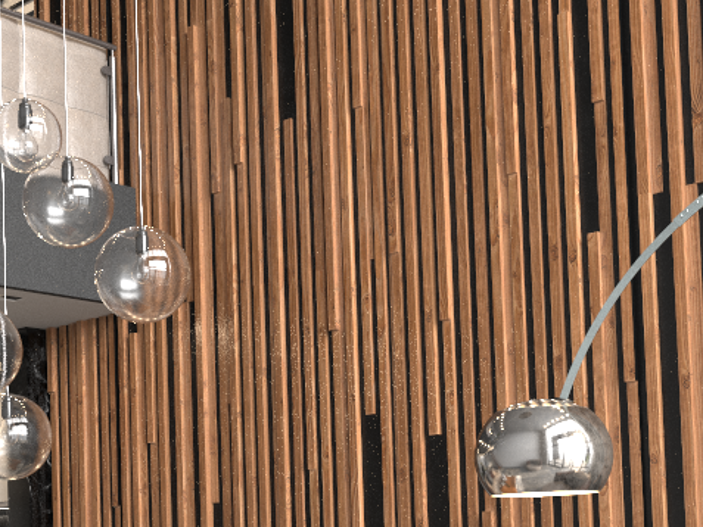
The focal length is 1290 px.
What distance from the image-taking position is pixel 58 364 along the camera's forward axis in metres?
6.90

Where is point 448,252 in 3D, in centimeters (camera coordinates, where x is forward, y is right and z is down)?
(526, 39, -4)

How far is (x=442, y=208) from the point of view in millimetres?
5292

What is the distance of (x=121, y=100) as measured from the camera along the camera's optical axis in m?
6.82

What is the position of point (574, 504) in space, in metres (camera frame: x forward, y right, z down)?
(4.71, 0.83, 0.89)

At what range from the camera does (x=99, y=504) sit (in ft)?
21.4

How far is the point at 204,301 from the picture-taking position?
20.3 feet

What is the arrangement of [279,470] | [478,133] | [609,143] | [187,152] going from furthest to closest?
1. [187,152]
2. [279,470]
3. [478,133]
4. [609,143]

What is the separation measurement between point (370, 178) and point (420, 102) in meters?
0.39

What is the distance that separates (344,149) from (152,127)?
131 cm

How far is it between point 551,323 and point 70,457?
301 centimetres

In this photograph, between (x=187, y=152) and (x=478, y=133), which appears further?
(x=187, y=152)

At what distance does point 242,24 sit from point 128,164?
965 mm

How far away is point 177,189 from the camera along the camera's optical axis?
253 inches

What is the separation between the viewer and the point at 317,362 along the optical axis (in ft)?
18.6

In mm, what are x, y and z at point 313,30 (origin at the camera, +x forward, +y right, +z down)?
(5948, -171, -1006)

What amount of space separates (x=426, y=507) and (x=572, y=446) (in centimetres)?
240

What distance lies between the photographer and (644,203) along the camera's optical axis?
471 centimetres

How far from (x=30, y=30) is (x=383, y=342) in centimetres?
244

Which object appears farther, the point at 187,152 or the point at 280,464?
the point at 187,152

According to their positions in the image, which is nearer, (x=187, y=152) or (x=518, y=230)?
(x=518, y=230)

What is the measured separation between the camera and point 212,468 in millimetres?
5994

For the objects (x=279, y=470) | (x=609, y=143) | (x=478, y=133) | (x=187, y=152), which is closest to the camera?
(x=609, y=143)
